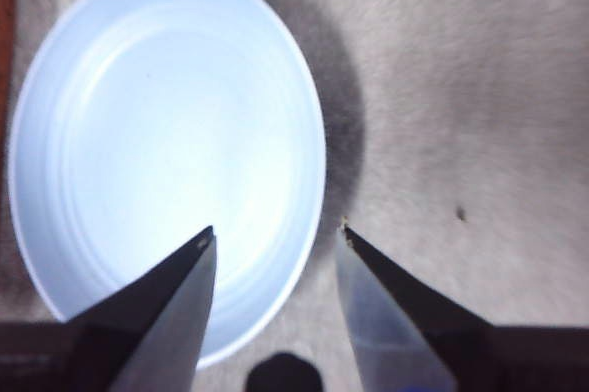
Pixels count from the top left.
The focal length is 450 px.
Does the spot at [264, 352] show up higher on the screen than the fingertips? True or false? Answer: False
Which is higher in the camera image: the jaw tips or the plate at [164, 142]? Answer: The plate at [164, 142]
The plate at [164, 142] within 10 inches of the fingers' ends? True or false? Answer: True
